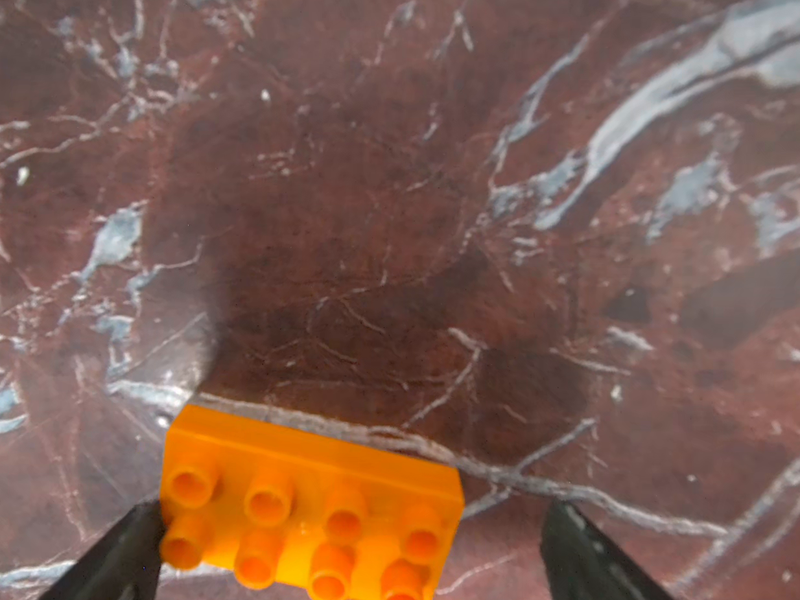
how should the end effector move to reach the lego seen at 332,517, relative to itself
[centimeters] Answer: left: 0.4 centimeters, up: 0.5 centimeters, back: 0.3 centimeters
